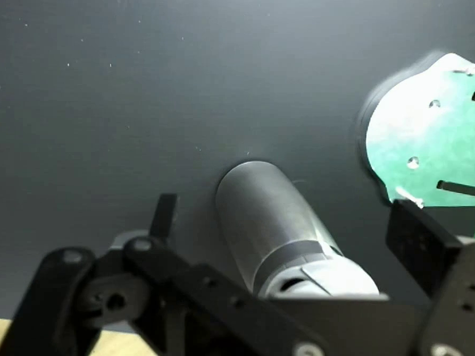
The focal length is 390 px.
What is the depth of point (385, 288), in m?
0.555
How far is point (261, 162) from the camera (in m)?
0.471
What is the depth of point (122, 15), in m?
0.417
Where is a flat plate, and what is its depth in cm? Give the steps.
Pixel: (455, 143)
Endpoints: (454, 206), (456, 54)
Span in the image = sqrt((456 - 454)^2 + (206 - 54)^2) = 152 px
True span: about 19.1 cm
Depth = focal length * true span / span in the image = 390 * 19.1 / 152 = 49.0 cm
